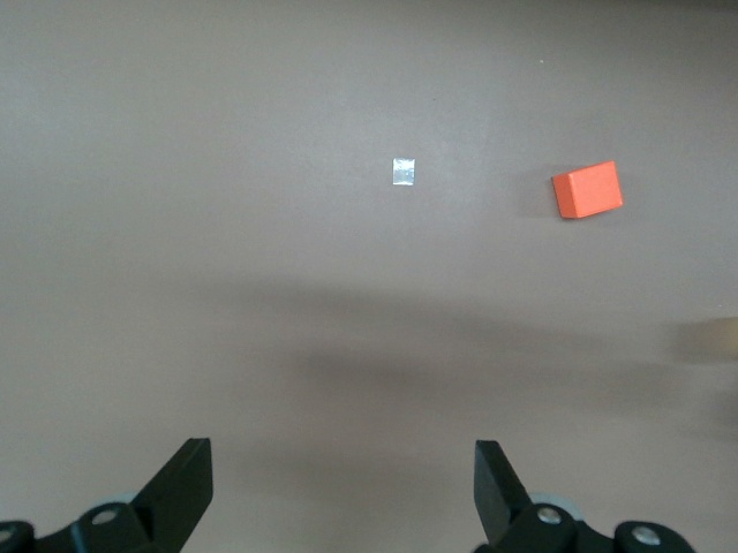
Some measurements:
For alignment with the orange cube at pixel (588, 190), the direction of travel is right.
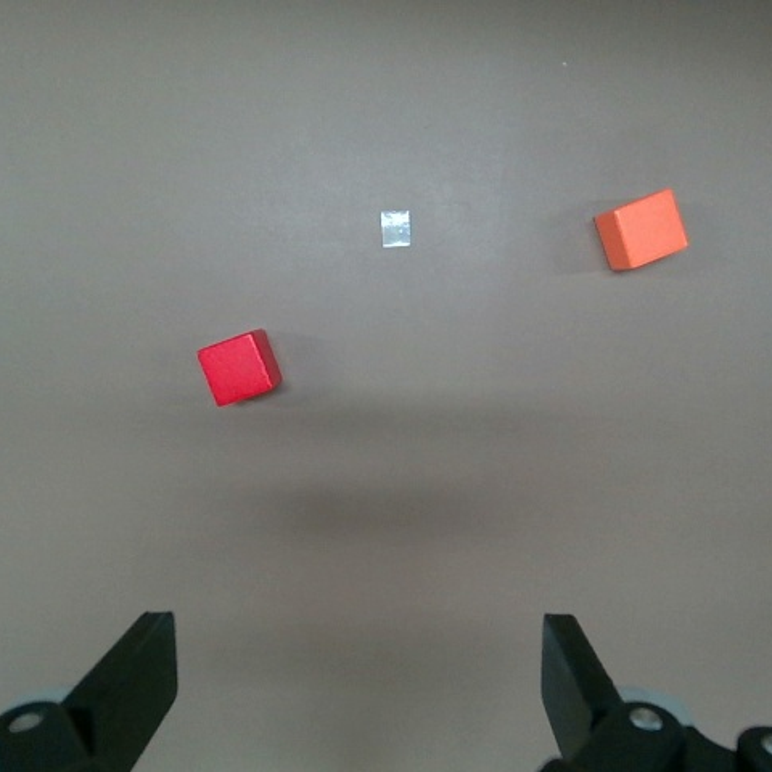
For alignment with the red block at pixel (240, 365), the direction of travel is left.
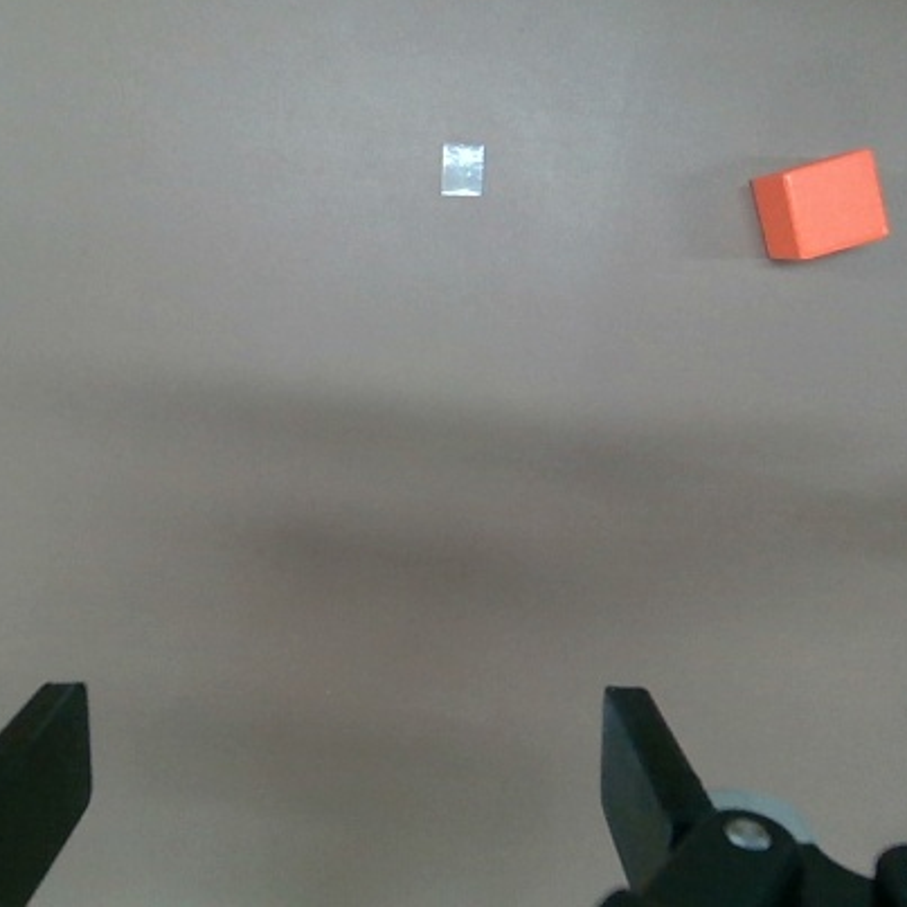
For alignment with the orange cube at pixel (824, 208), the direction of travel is right.
